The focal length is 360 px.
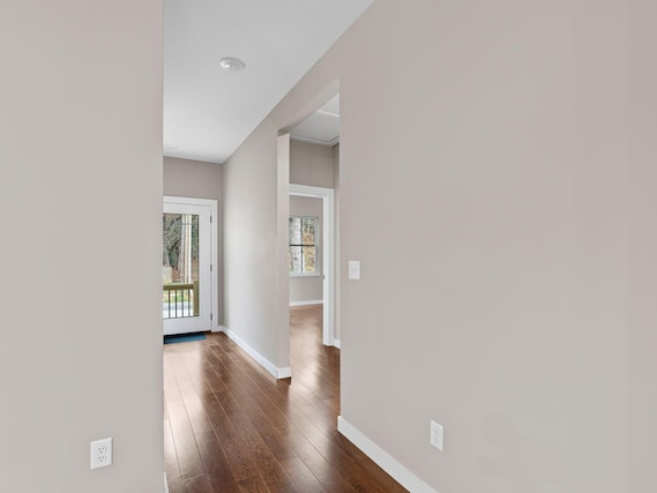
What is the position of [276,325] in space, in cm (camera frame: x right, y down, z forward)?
(-52, 79, 369)

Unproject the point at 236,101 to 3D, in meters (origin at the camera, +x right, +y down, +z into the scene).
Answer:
(-0.87, -1.37, 3.46)

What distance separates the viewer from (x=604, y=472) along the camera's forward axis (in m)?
1.10

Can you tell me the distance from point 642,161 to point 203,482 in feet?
7.82

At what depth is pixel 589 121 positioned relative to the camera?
112cm

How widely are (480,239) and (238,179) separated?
13.0 ft

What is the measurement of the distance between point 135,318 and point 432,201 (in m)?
1.45

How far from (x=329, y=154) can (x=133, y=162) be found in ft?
11.6

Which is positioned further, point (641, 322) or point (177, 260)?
point (177, 260)

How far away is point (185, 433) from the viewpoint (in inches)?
98.7

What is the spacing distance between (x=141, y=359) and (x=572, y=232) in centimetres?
176

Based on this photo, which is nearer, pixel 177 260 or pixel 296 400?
pixel 296 400

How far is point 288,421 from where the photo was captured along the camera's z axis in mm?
2669

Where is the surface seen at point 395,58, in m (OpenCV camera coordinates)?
(0.37, -1.02, 1.97)

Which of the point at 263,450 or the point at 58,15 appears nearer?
the point at 58,15

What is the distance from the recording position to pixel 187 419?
2.71 m

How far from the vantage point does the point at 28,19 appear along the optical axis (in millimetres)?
1444

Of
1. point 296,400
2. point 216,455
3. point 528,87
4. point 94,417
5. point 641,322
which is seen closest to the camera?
point 641,322

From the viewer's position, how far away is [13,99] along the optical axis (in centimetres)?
143

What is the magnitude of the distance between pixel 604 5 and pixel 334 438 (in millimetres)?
2548

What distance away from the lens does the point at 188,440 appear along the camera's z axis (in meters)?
2.42

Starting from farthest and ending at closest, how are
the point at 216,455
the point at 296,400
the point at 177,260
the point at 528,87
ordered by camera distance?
1. the point at 177,260
2. the point at 296,400
3. the point at 216,455
4. the point at 528,87

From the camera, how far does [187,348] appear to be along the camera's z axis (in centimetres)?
478
